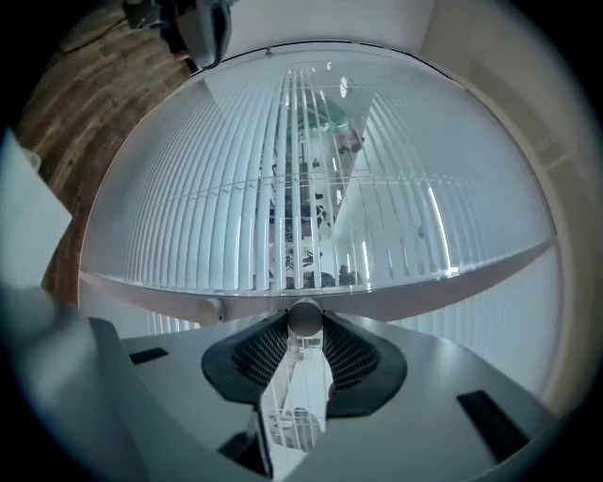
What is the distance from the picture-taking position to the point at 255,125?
0.218 m

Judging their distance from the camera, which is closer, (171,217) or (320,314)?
(320,314)

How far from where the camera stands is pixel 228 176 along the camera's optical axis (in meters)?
0.187

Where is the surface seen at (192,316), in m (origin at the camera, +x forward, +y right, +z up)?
(0.124, -0.123, -0.087)

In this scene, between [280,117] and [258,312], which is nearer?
[258,312]

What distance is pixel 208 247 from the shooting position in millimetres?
158

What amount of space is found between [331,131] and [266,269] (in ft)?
0.786

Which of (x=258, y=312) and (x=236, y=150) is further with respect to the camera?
(x=236, y=150)

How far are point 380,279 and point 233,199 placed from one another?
20.0 cm

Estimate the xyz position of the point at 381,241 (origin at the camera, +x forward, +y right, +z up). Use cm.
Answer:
(14.5, 8.7, -0.2)

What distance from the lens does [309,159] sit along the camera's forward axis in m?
0.188

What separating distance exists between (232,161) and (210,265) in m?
0.161

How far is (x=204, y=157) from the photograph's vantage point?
0.678 ft

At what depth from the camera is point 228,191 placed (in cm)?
17.9

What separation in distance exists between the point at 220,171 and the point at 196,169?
0.194ft

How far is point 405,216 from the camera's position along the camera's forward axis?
0.151 m

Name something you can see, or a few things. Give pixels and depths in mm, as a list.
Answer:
- small round knob (303, 318): 111 mm

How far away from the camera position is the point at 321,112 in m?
0.221
